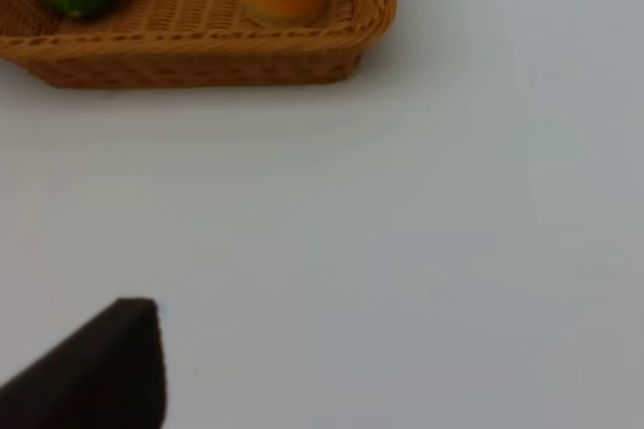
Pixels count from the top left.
Identify whether the tan basket at [196, 58] is left or right of the gripper in the image.
Answer: left
Tell me the distance between the camera and the tan basket at [196, 58]. [metres] Digits only.
Answer: 0.503
